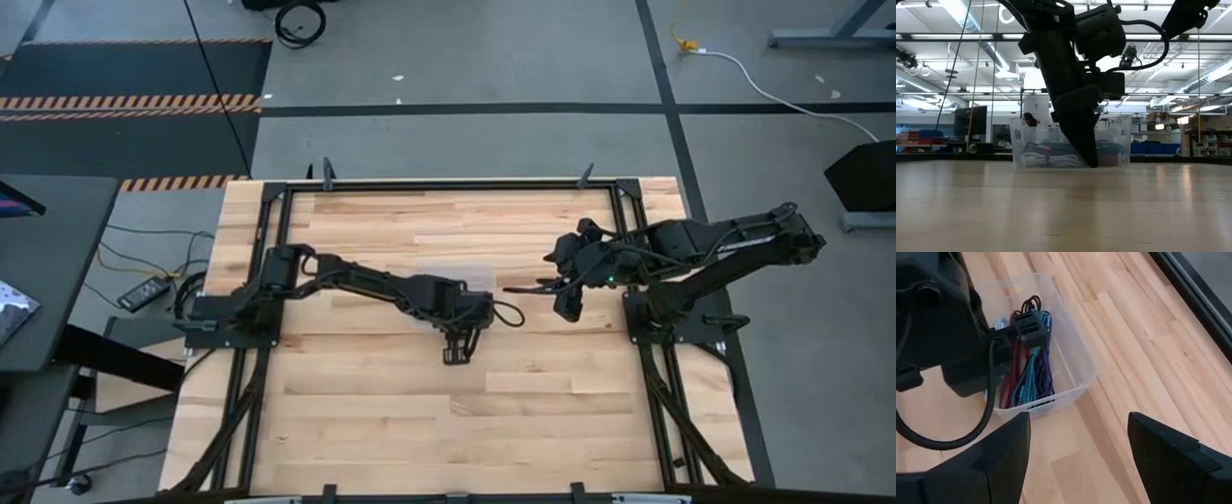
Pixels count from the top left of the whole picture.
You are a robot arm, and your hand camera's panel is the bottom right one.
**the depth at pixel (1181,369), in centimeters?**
I'd estimate 41.0 centimeters.

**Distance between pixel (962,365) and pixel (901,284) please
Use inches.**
I'd say 3.7 inches.

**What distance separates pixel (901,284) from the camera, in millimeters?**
Maybe 155 millimeters.

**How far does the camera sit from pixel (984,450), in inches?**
Around 2.7 inches.

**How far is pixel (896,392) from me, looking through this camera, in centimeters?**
I'd say 36.0 centimeters.

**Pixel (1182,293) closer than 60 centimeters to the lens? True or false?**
True.

